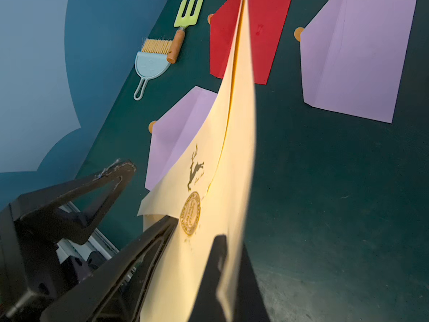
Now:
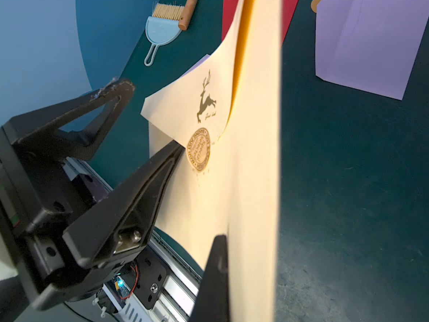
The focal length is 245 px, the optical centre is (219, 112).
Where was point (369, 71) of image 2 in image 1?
[356, 96]
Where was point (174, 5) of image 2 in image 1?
[162, 40]
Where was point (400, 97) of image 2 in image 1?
[390, 120]
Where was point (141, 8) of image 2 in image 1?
[131, 42]
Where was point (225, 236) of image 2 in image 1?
moved
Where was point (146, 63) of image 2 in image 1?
[136, 97]
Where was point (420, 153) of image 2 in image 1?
[416, 178]
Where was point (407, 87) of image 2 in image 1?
[395, 109]
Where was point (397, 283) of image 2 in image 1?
out of view
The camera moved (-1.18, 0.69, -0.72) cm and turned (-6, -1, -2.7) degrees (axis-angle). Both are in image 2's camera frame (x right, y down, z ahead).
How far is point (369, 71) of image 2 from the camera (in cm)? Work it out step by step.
Same point in image 1: (356, 96)
Lens distortion: small
Without the rotation = (356, 96) rotated by (6, 1, 2.7) degrees = (364, 76)
Parallax in x = 364 - 369 = -5 px, too small to triangulate
Depth by eye ≈ 38.6 cm
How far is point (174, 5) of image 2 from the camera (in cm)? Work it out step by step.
Same point in image 1: (162, 40)
Lens distortion: small, but non-square pixels can throw off triangulation
Depth by eye ≈ 61.9 cm
